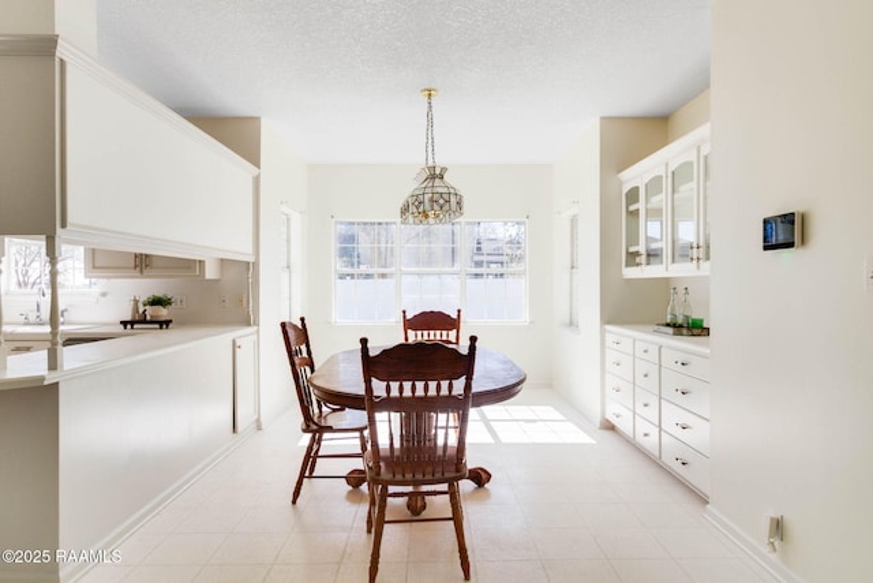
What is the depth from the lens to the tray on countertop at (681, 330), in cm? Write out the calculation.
Edges: (653, 328), (709, 332)
Physical size parallel to the image plane ≈ 38.1 cm
Apparent size = √((709 - 653)² + (332 - 328)²) = 56 px
Focal length ≈ 490 px
Distance = focal length × physical size / apparent size = 490 × 38.1 / 56 = 333.4 cm
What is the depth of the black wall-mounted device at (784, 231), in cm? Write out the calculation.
Edges: (761, 231), (802, 231)
Physical size parallel to the image plane ≈ 16.4 cm
Apparent size = 802 - 761 = 41 px
Distance = focal length × physical size / apparent size = 490 × 16.4 / 41 = 196.0 cm
